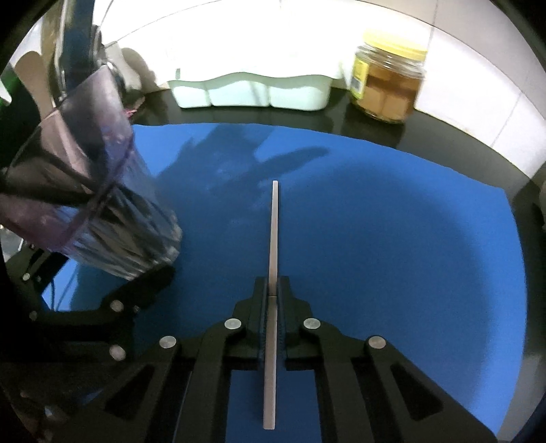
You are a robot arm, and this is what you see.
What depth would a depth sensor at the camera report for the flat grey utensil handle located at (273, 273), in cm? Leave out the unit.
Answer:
12.9
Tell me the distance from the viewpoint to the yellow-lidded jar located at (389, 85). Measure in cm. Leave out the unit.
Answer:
16.0
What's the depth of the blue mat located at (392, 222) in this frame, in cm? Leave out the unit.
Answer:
14.6
